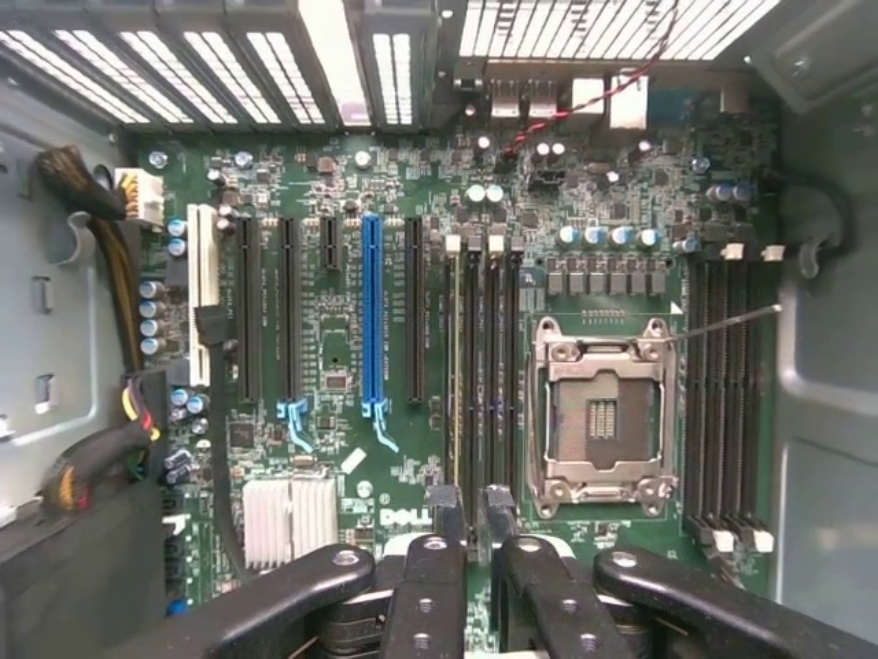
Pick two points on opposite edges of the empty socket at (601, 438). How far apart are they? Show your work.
True span: about 8.4 cm
Edge pixels: (601, 337), (601, 503)
Apparent span = 503 - 337 = 166 px
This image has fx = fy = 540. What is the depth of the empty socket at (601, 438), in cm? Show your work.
Depth = focal length * true span / apparent span = 540 * 8.4 / 166 = 27.3 cm
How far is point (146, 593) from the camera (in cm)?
23.3
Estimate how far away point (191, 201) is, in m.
0.27
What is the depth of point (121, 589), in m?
0.21
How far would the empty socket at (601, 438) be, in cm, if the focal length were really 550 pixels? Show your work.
Depth = focal length * true span / apparent span = 550 * 8.4 / 166 = 27.8 cm
